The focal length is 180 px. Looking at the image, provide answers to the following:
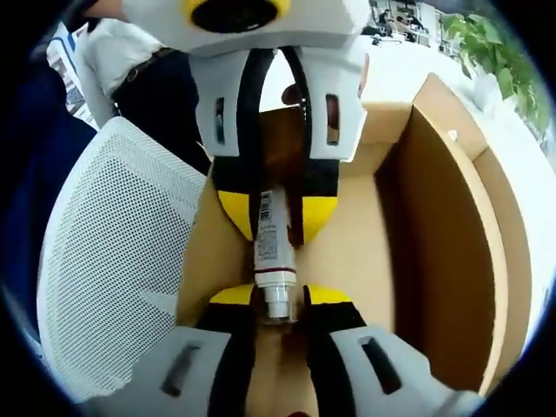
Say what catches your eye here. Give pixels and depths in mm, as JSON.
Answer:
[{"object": "tube", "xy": [272, 234], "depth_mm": 130}]

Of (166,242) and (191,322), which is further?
(166,242)

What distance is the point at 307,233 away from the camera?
0.123 meters

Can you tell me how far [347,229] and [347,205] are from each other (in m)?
0.026

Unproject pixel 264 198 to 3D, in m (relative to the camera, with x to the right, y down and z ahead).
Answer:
(-0.012, -0.006, 0.149)

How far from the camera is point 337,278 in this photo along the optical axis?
13.7 centimetres

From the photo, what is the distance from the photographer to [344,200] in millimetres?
174

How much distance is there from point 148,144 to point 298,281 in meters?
0.221

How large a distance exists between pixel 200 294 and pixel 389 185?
0.622 feet

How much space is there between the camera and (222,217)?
0.119m

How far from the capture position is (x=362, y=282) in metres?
0.128

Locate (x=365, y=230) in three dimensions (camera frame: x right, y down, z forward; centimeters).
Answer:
(7.8, 2.3, 15.2)

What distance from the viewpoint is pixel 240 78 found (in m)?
0.071

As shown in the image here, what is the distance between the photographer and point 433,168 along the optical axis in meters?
0.093

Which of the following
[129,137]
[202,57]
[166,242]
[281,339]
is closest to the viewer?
[202,57]

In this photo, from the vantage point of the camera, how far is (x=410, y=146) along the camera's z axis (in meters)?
0.120

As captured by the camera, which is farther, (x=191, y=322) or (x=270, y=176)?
(x=270, y=176)

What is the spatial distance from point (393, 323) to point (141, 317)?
0.852 ft
